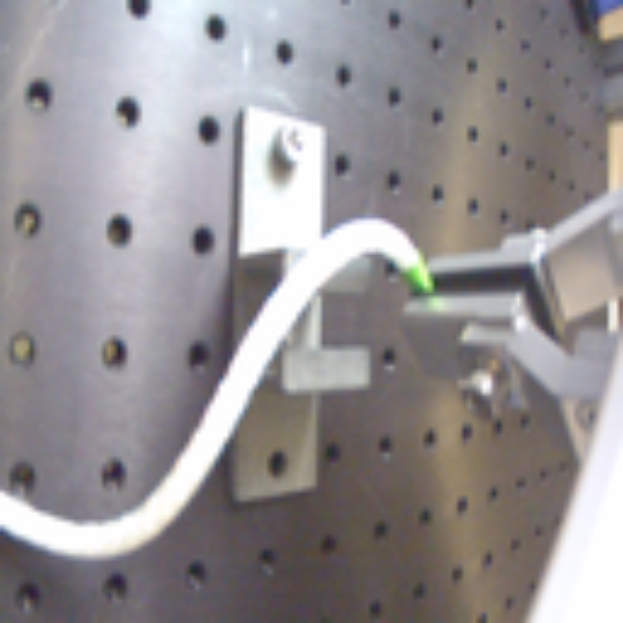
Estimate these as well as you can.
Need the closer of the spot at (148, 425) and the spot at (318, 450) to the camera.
the spot at (148, 425)
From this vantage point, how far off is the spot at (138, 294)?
13.1 centimeters
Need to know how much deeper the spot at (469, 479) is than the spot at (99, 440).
9.1 centimeters
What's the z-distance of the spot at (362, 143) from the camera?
17.7 centimeters
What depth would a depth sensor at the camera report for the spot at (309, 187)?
16.0 centimeters
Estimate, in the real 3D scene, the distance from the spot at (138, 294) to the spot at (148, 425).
2.7 centimeters
